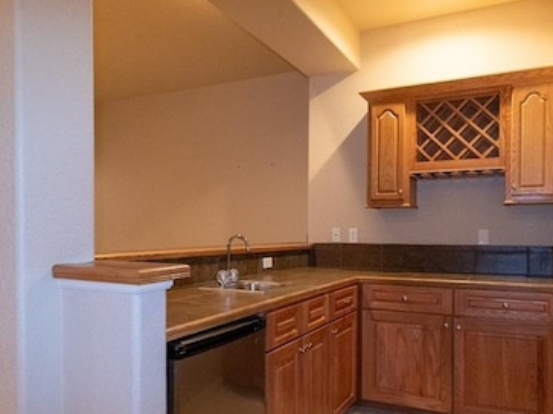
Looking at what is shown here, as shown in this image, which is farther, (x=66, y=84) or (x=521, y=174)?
(x=521, y=174)

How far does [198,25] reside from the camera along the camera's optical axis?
3.77 m

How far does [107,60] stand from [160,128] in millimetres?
1195

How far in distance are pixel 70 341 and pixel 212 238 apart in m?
3.78

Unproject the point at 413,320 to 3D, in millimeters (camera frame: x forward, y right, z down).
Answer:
(2781, 897, 742)

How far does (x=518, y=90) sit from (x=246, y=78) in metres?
2.98

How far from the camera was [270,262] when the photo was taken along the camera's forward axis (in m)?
3.21

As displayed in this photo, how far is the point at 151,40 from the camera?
162 inches

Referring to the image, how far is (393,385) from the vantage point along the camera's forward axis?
2.81 meters

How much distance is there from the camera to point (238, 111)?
5126 millimetres

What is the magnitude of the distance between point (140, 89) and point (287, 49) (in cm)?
279

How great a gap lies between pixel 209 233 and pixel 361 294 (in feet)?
8.82

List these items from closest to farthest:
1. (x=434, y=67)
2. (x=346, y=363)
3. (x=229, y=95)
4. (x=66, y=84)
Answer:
1. (x=66, y=84)
2. (x=346, y=363)
3. (x=434, y=67)
4. (x=229, y=95)

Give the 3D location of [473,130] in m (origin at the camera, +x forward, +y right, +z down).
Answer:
(3.03, 1.37, -0.53)

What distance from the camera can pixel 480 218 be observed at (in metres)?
3.18

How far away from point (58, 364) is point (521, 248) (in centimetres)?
289

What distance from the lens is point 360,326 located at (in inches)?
115

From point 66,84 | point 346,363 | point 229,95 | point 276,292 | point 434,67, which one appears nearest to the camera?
point 66,84

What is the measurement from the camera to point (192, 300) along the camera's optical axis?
1.98m

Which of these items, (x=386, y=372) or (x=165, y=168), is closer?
(x=386, y=372)

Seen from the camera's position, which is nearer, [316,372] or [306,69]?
[316,372]

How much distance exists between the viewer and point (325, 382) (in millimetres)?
2439

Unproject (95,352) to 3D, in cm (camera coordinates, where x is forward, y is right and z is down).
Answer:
(138, -55, 45)
